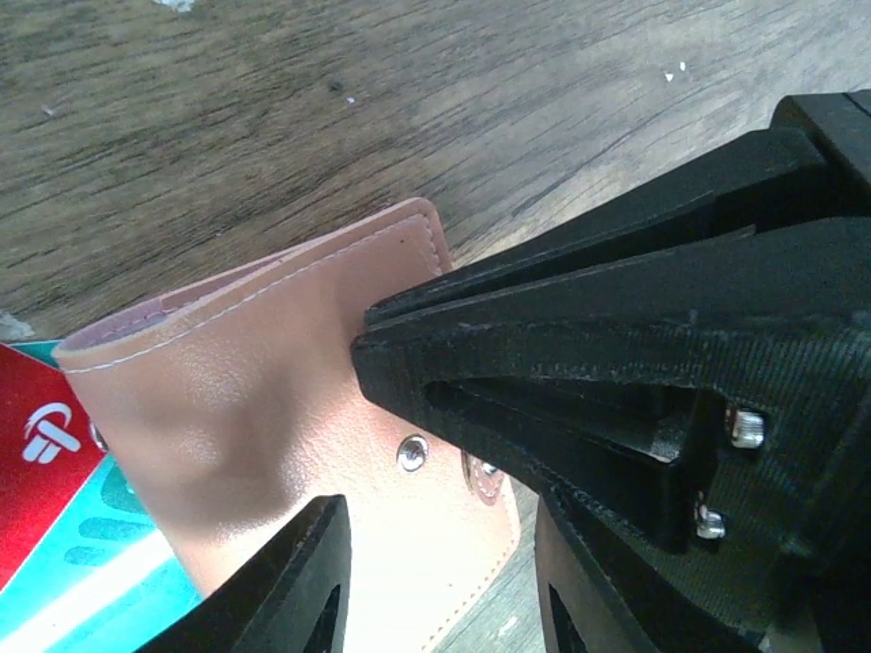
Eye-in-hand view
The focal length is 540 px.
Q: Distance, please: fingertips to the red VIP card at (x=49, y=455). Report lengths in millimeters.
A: Estimated at 70 mm.
